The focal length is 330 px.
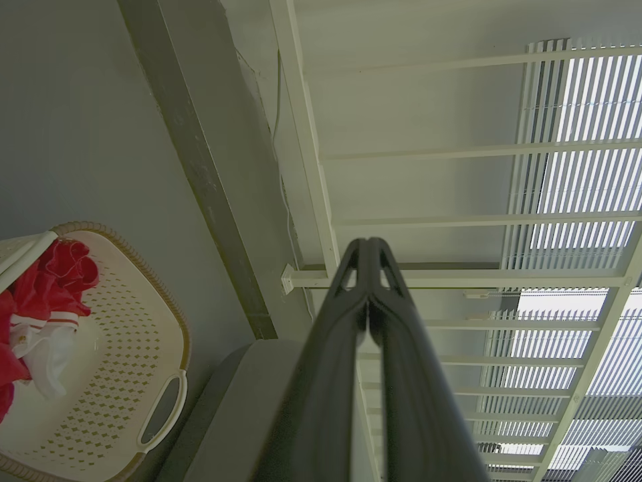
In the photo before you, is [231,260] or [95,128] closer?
[95,128]

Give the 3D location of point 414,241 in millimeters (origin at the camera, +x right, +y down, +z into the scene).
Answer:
(339, 1, 1153)

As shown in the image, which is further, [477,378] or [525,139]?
[477,378]

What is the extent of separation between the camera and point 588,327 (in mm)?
958

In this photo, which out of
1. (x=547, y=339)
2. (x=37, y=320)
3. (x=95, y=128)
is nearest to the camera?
(x=37, y=320)

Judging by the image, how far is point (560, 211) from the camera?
2.701 feet

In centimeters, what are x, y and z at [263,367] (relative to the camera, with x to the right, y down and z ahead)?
(-12.1, 26.8, 71.0)

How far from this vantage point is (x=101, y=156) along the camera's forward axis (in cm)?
54.5

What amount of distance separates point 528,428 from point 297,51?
1.66 metres

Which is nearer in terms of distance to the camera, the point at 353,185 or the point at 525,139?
the point at 525,139

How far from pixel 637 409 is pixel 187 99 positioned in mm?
2062

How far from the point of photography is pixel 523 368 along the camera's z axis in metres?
1.16

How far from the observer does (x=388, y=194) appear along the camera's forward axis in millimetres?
1099

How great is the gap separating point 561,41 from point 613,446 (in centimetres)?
191.3

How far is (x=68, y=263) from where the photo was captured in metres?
0.39

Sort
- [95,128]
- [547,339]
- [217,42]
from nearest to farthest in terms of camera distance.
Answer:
[95,128]
[217,42]
[547,339]

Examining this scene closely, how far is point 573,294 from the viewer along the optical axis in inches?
38.49

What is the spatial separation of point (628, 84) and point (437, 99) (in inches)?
17.97

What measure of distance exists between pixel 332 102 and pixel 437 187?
0.43 m

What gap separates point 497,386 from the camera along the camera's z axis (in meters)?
1.25

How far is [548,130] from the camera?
75.2cm

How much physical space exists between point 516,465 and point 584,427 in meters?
0.38

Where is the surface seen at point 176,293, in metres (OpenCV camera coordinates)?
(-0.295, 0.107, 0.701)
